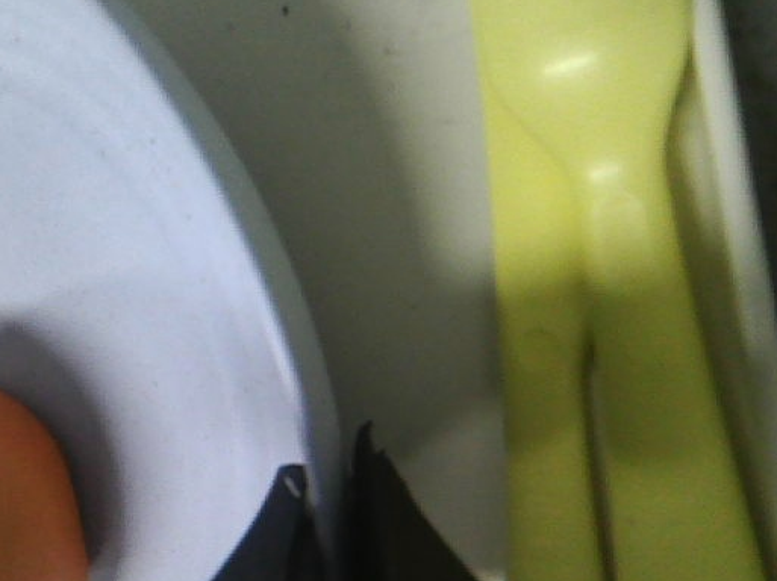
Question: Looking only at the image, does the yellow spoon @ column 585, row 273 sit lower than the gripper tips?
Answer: No.

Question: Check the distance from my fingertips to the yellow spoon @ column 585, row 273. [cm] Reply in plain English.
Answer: The straight-line distance between the gripper tips and the yellow spoon @ column 585, row 273 is 5.2 centimetres.

